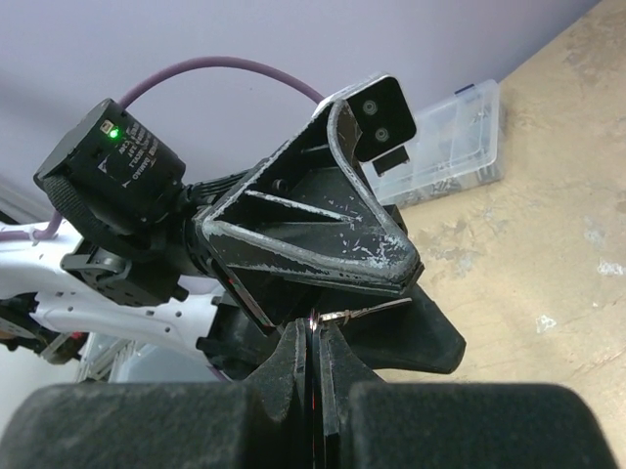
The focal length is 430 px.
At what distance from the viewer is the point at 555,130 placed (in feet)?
1.530

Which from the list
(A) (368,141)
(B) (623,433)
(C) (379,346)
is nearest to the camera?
(C) (379,346)

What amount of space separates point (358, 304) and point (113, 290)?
0.198 meters

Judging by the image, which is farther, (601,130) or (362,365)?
(601,130)

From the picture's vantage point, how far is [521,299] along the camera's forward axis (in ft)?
1.264

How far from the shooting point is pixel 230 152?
64.7cm

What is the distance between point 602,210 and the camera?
37.8 centimetres

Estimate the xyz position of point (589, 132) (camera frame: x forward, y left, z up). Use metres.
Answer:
(0.434, -0.288, 0.106)

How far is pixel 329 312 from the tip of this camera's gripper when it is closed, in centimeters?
4.0

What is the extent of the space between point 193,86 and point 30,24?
0.193 metres

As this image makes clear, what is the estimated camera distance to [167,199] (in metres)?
0.237

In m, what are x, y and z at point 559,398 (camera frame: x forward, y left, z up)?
(0.032, -0.019, -0.013)

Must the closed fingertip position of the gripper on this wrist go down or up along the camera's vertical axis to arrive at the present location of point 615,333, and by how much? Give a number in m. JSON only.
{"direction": "down", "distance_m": 0.048}

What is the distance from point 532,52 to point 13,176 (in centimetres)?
77.0

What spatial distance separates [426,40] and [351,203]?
1.626 feet

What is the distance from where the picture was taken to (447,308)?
43.7cm

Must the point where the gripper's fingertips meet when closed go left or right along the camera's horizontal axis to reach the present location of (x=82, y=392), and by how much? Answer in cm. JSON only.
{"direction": "left", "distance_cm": 1.9}

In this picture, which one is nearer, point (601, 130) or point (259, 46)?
point (601, 130)

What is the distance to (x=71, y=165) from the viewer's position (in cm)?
20.2

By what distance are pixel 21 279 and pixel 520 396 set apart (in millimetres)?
447

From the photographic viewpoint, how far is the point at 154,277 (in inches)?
11.08

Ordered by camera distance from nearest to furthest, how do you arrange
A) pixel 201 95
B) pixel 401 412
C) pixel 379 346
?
1. pixel 401 412
2. pixel 379 346
3. pixel 201 95

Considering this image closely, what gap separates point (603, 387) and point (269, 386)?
0.329 m

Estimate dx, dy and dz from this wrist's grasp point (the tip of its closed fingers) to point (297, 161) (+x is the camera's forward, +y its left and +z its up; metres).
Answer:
(0.042, 0.008, 0.061)

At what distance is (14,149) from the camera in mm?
609

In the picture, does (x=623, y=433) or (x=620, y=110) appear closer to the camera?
(x=623, y=433)

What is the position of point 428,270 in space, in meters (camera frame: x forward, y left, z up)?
(0.483, -0.133, -0.041)
